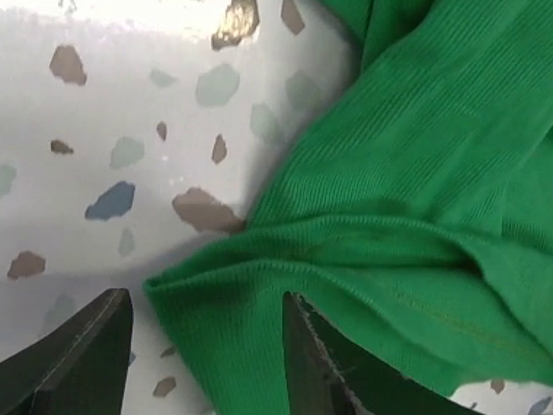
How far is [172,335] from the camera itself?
0.557 ft

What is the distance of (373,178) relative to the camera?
0.630 ft

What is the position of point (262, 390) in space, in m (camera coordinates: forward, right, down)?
(0.181, -0.005, 0.059)

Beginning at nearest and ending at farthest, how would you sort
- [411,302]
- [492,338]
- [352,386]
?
1. [352,386]
2. [411,302]
3. [492,338]

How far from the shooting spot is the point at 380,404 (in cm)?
7.8

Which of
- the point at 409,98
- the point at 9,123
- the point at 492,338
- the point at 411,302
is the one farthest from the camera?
the point at 492,338

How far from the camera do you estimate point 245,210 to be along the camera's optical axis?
18.7cm

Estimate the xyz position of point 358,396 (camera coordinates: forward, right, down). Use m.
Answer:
(0.082, 0.012, 0.027)

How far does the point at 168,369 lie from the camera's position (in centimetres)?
18.4

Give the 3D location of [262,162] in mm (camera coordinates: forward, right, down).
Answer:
(186, -5, -15)

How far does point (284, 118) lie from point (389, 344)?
0.09 meters

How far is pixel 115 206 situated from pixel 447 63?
0.335ft

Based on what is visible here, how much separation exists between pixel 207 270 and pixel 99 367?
0.227 ft

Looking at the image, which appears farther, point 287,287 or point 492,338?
point 492,338

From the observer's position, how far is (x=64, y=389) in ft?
0.28

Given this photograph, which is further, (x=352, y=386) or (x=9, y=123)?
(x=9, y=123)

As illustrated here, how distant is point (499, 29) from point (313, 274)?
8.5 cm

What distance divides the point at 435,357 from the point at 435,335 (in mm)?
10

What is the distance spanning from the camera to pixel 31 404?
0.07 m

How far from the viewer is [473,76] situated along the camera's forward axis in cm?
17.6

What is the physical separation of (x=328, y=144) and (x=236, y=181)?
31 millimetres

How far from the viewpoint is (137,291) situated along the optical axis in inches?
6.77
